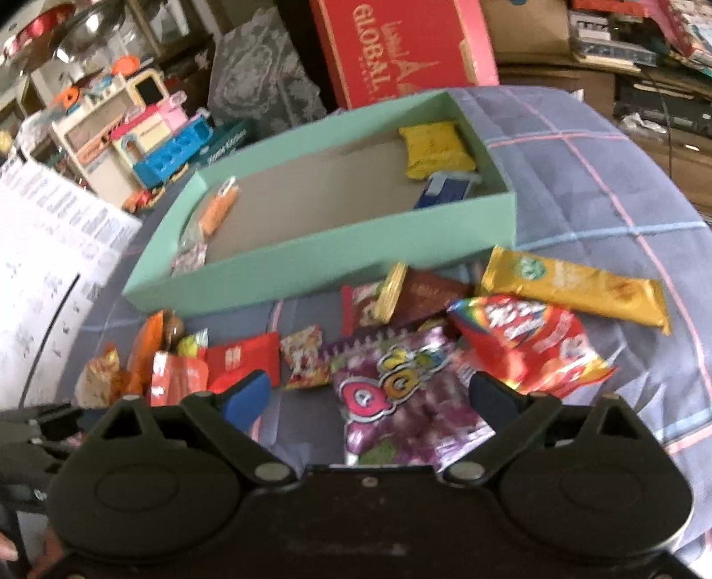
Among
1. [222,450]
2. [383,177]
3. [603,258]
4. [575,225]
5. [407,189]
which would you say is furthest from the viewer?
[383,177]

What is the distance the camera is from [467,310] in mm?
174

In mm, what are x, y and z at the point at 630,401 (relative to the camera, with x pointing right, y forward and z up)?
(152, 139, -63)

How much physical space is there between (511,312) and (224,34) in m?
1.57

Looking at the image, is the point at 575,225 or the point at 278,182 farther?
the point at 278,182

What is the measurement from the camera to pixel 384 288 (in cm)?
22.1

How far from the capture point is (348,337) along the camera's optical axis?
215 mm

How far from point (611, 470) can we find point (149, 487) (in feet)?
0.29

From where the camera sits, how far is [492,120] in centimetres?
37.1

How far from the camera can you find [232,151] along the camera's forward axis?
3.039 feet

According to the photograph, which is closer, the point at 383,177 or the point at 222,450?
the point at 222,450

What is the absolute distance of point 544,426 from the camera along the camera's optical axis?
0.216 ft

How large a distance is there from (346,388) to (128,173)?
107.0 cm

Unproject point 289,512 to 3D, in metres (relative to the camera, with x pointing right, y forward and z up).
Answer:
(-0.013, 0.044, -0.036)

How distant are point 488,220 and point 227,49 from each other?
4.310 feet

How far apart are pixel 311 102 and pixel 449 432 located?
1.01m

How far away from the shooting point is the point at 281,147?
0.40m

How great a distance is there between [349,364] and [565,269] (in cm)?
15.4

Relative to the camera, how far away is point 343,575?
0.107 feet

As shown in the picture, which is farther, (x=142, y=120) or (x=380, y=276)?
(x=142, y=120)

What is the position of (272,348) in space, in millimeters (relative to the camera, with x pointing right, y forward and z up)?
(-73, 241, -42)

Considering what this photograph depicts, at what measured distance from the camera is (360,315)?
0.23 meters

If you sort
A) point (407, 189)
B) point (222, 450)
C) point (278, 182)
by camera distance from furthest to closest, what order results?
1. point (278, 182)
2. point (407, 189)
3. point (222, 450)
